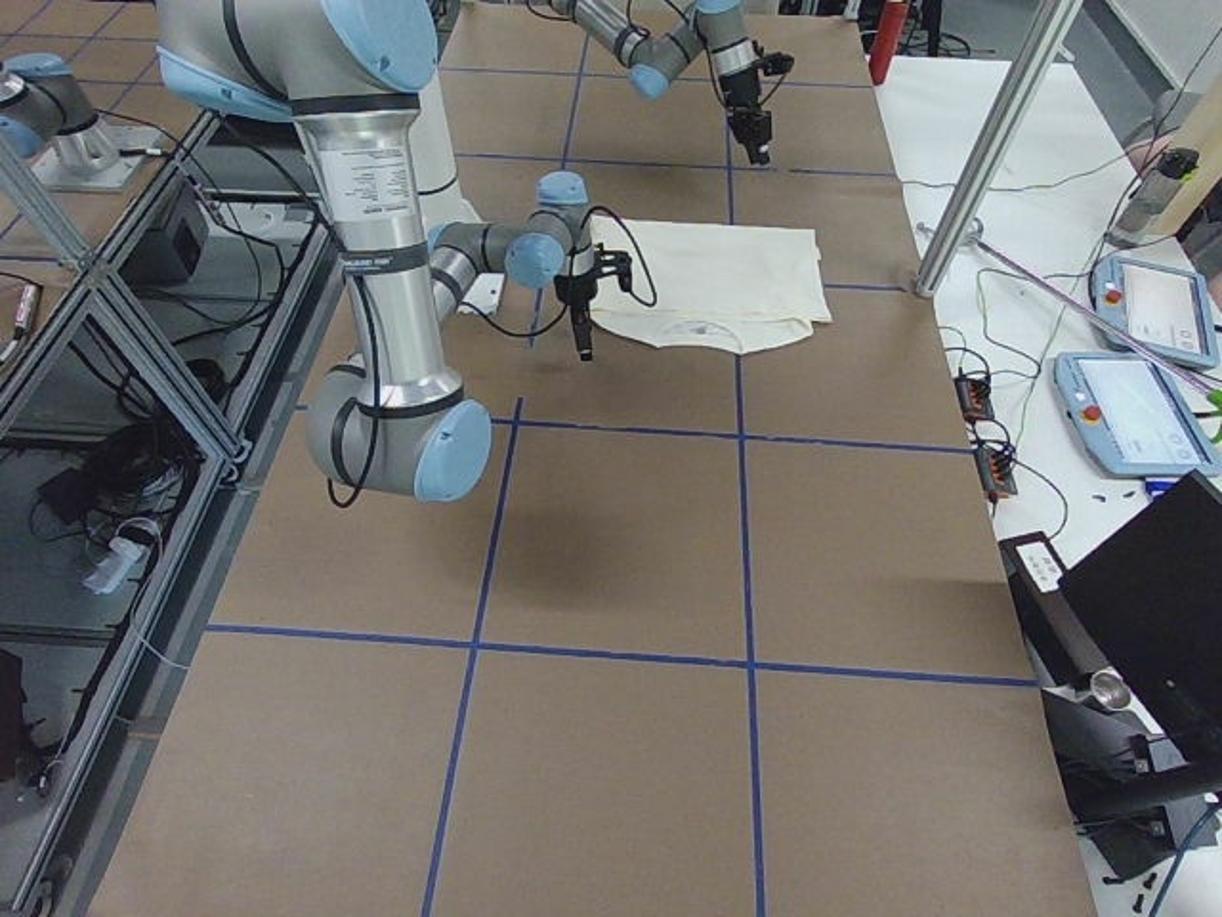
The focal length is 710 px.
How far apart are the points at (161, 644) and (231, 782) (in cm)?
117.1
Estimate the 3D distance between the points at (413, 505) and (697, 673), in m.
0.524
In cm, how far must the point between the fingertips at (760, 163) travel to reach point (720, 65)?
20.5
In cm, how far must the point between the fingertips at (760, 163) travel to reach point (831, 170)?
33.8
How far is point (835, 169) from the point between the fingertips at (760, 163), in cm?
35.0
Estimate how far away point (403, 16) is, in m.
0.611
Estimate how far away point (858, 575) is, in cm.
108.9
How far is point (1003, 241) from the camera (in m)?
1.706
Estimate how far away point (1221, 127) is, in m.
1.508
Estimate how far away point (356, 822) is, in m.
0.892
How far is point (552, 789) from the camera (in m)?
0.913
